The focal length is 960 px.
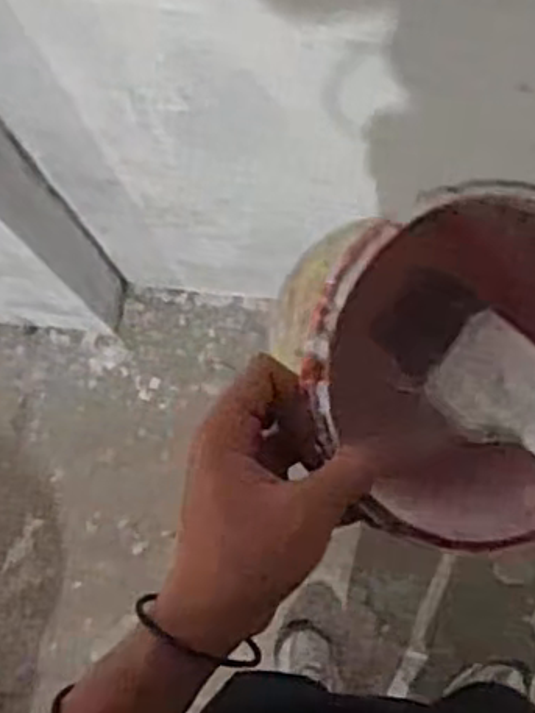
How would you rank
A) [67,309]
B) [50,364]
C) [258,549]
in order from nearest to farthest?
[258,549], [67,309], [50,364]

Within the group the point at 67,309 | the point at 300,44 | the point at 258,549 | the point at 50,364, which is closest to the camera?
the point at 258,549

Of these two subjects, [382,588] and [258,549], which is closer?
[258,549]

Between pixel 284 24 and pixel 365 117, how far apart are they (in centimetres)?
15.0

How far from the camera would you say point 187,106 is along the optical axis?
0.996 metres

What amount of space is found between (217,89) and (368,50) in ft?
0.564

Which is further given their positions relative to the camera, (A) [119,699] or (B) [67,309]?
(B) [67,309]

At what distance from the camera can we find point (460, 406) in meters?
0.454

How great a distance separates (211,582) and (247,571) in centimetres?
1.7

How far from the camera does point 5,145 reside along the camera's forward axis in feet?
3.667

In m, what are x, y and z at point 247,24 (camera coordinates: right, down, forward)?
(-0.015, -0.262, 0.824)

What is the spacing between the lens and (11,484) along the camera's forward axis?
5.383 feet

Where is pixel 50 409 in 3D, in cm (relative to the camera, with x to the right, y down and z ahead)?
(-36.3, 9.4, 164.7)

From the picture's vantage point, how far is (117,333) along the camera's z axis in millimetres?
1642

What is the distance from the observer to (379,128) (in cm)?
94.6

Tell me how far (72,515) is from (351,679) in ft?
1.790

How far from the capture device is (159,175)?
1.171 metres

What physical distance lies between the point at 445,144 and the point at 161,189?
16.22 inches

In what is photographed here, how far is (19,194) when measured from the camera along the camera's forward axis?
3.942 feet

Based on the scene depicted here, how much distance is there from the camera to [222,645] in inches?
16.99

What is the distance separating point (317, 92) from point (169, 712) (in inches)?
23.89

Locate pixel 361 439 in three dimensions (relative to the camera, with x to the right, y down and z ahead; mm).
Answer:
(100, 90, 1026)
